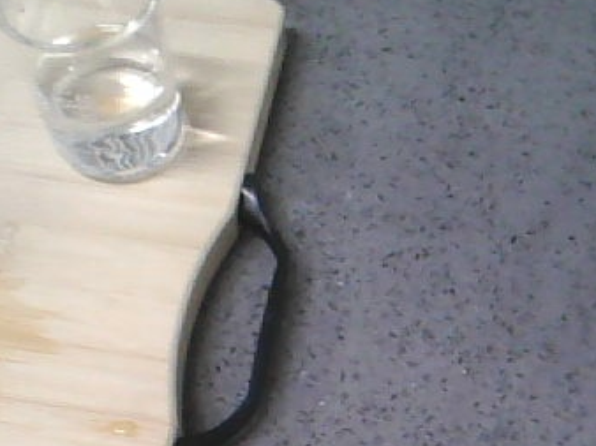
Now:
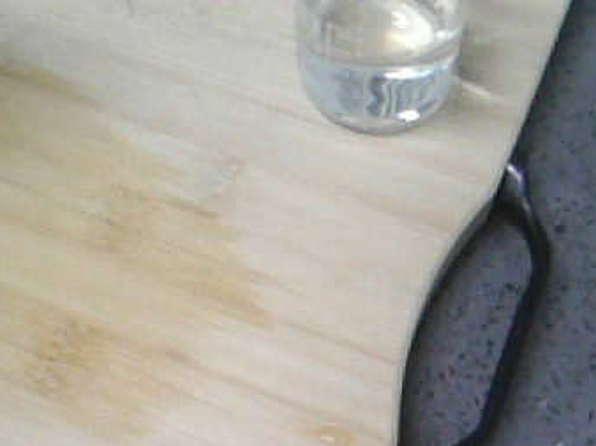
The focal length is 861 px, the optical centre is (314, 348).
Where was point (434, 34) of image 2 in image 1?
[155, 91]
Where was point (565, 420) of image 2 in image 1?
[322, 383]
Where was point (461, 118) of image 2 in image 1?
[197, 159]
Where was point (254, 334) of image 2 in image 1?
[44, 360]
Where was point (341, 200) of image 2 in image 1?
[105, 239]
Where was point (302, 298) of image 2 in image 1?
[82, 324]
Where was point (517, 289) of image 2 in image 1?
[268, 287]
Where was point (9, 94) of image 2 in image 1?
out of view
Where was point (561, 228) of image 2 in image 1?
[301, 233]
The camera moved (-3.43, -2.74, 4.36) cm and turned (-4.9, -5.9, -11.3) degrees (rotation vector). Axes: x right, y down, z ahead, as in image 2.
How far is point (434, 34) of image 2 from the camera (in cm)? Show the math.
Same point in image 1: (155, 91)
Lens distortion: small
Corrected for the turn = (155, 91) rotated by (4.9, 5.9, 11.3) degrees = (303, -6)
Disparity in x = 303 - 434 = -131 px
Pixels from centre = 303 - 314 = -11 px
Depth = (focal length * move right - pixels from centre * move ahead) / disparity = (861 * (-3.43) - (-11) * 4.36) / (-131) = (-2953.23 - (-47.96)) / (-131) = -2905.27 / (-131) = 22.2 cm
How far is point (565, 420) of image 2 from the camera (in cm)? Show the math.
Same point in image 1: (322, 383)
Lens distortion: small
Corrected for the turn = (322, 383) rotated by (4.9, 5.9, 11.3) degrees = (411, 319)
Disparity in x = 411 - 565 = -154 px
Pixels from centre = 411 - 314 = 97 px
Depth = (focal length * move right - pixels from centre * move ahead) / disparity = (861 * (-3.43) - 97 * 4.36) / (-154) = (-2953.23 - 422.92) / (-154) = -3376.15 / (-154) = 21.9 cm
